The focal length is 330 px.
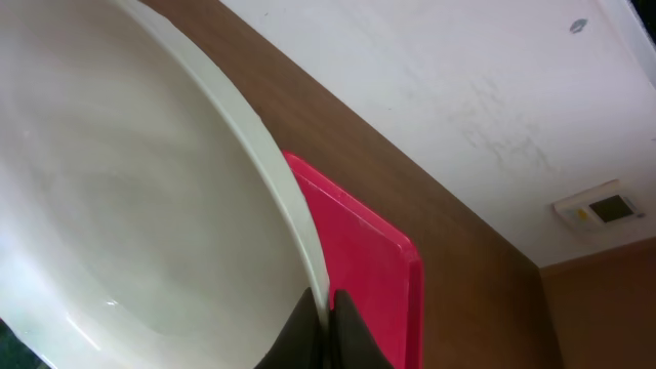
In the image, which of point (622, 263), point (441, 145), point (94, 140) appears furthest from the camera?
point (622, 263)

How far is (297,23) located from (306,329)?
1.788 ft

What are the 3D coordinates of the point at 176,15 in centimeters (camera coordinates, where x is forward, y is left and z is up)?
(45.5, 20.5, 23.1)

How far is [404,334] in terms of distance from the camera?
1.467 ft

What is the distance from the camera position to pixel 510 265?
0.772 m

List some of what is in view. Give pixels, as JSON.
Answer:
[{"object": "white plate", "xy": [124, 174]}]

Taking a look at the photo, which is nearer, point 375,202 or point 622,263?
point 375,202

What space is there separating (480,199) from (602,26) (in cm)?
38.4

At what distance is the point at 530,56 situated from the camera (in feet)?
1.659

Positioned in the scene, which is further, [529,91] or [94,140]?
[529,91]

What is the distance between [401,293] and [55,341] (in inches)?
16.50

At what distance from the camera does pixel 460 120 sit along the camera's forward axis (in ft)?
1.991

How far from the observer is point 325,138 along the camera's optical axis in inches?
21.36

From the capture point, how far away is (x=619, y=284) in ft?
2.404

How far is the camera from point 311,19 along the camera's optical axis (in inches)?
20.60

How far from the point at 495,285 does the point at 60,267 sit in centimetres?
73.3

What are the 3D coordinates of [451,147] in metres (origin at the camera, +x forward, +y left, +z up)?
(0.655, -0.249, 0.072)

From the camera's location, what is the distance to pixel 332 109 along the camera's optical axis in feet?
1.956
